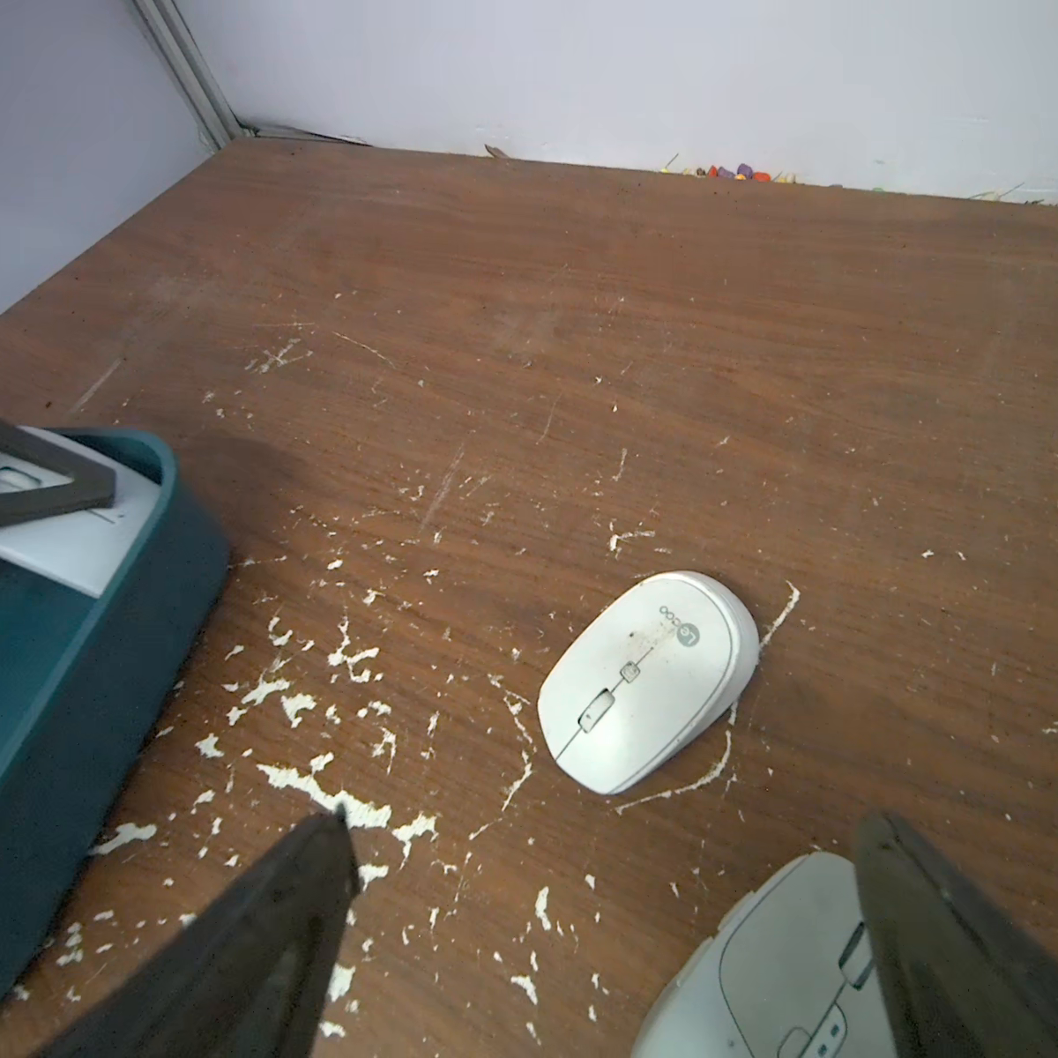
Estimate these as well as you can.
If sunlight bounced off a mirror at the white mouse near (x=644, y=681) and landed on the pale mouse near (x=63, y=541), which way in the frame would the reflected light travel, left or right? Left.
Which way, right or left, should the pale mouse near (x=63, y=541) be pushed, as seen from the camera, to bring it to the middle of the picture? Right.
